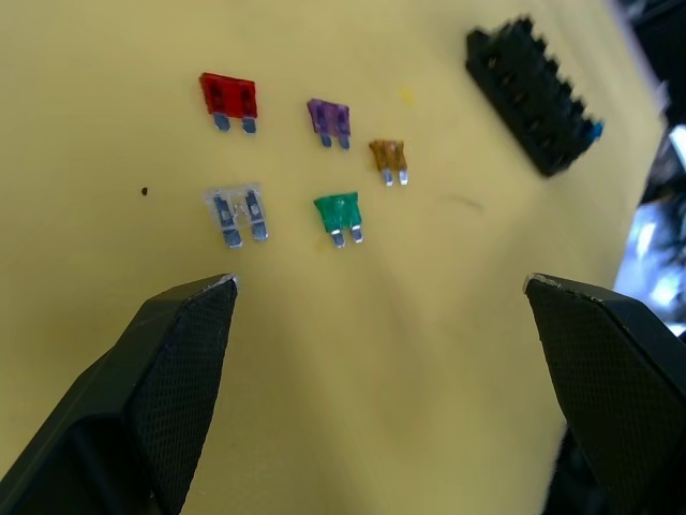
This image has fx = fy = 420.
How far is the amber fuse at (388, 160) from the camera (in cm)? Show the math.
Physical span ≈ 2.1 cm
Edge pixels: (385, 139), (392, 184)
Span in the image = √((392 − 385)² + (184 − 139)²) = 46 px
Distance = focal length × physical span / span in the image = 420 × 2.1 / 46 = 19.2 cm
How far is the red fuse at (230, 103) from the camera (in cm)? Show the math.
Physical span ≈ 1.8 cm
Edge pixels: (206, 101), (256, 106)
Span in the image = √((256 − 206)² + (106 − 101)²) = 50 px
Distance = focal length × physical span / span in the image = 420 × 1.8 / 50 = 15.1 cm
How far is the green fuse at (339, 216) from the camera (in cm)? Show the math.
Physical span ≈ 1.9 cm
Edge pixels: (335, 194), (344, 245)
Span in the image = √((344 − 335)² + (245 − 194)²) = 52 px
Distance = focal length × physical span / span in the image = 420 × 1.9 / 52 = 15.3 cm
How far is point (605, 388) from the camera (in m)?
0.07
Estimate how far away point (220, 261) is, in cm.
12.7
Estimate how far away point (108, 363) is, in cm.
6.2
